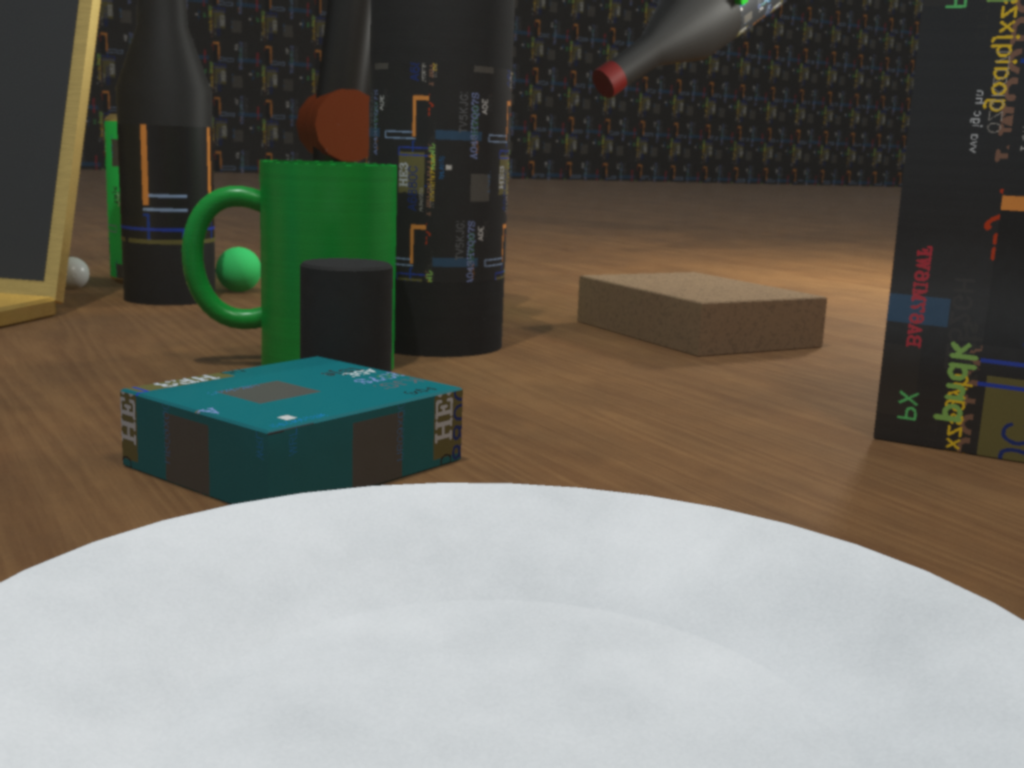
Q1. In this picture, how far from the camera is the bulb located at <76, 273>? Roughly is fine.
A1. 76cm

Q2. In this picture, how far from the camera is the box located at <702, 312>? Roughly is fine.
A2. 60cm

Q3. In this picture, how far from the camera is the ball located at <238, 269>? Roughly is fine.
A3. 77cm

